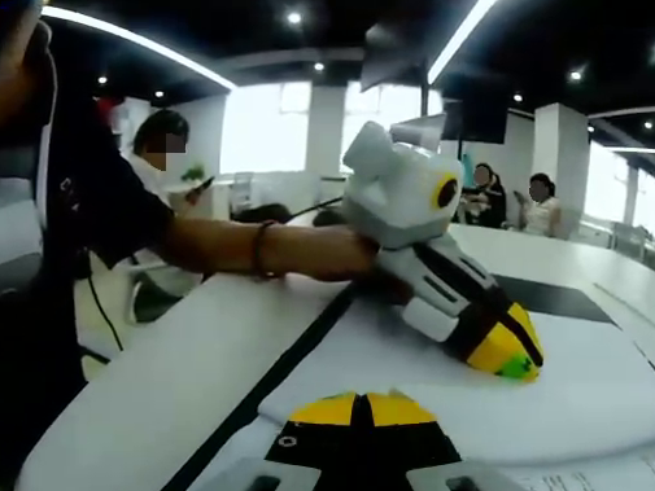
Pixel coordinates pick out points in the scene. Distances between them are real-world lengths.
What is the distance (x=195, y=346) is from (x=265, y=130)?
4676 mm

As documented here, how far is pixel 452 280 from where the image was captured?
0.585ft

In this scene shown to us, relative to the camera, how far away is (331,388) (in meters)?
0.133

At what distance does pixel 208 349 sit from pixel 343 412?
12.1 cm

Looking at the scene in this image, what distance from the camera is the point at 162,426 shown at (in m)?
0.097

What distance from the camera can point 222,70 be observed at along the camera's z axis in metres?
3.610

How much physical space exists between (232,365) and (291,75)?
481.0 centimetres

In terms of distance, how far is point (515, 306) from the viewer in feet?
0.520

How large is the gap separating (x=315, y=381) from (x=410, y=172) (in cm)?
13.3

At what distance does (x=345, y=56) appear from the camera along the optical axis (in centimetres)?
330.9

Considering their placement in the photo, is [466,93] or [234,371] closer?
[234,371]

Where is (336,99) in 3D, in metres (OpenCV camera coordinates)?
(0.087, -2.402, 4.069)

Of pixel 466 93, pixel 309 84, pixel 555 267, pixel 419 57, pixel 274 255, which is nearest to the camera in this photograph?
pixel 274 255

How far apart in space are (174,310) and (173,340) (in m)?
0.048

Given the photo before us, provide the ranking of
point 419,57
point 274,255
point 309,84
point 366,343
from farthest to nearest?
point 309,84
point 419,57
point 274,255
point 366,343

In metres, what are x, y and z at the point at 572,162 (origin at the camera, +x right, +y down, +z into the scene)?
(3.604, -1.375, 2.789)

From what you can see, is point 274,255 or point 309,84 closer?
point 274,255

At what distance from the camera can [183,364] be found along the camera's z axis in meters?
0.147

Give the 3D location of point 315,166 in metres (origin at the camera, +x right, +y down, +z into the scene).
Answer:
(-0.206, -1.276, 4.337)

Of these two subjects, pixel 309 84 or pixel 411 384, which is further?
pixel 309 84

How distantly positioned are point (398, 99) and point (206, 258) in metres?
4.471

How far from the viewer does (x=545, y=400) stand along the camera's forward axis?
0.103m

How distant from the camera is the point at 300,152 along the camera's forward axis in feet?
14.113
